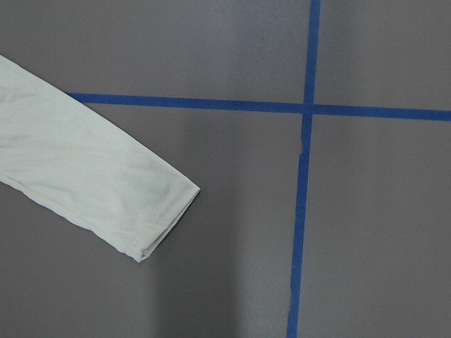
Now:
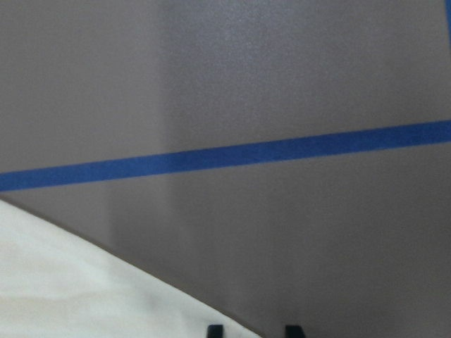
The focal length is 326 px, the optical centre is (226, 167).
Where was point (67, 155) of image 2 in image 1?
[121, 91]
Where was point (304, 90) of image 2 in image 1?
[238, 79]
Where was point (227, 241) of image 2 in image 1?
[191, 144]
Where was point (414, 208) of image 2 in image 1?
[278, 141]
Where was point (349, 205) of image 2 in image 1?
[249, 136]
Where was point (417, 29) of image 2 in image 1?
[294, 60]
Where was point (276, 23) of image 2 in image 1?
[232, 45]
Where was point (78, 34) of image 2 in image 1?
[136, 32]
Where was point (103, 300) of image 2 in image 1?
[128, 161]
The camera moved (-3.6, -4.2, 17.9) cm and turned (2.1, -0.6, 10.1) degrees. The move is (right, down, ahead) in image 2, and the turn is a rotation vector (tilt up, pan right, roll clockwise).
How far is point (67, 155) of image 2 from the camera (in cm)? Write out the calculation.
Same point in image 1: (121, 91)
Lens distortion: small
With the camera's turn undone = (121, 91) rotated by (-2.1, 0.6, -10.1) degrees = (115, 123)
Disparity in x = 115 - 67 = 48 px
Pixels from centre = 115 - 226 = -111 px
Depth = (focal length * move right - pixels from centre * move ahead) / disparity = (326 * (-3.6) - (-111) * 17.9) / 48 = (-1173.6 - (-1986.9)) / 48 = 813.3 / 48 = 16.9 cm
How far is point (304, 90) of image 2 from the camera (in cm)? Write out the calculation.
Same point in image 1: (238, 79)
Lens distortion: small
With the camera's turn undone = (238, 79) rotated by (-2.1, 0.6, -10.1) degrees = (227, 91)
Disparity in x = 227 - 304 = -77 px
Pixels from centre = 227 - 226 = 1 px
Depth = (focal length * move right - pixels from centre * move ahead) / disparity = (326 * (-3.6) - 1 * 17.9) / (-77) = (-1173.6 - 17.9) / (-77) = -1191.5 / (-77) = 15.5 cm
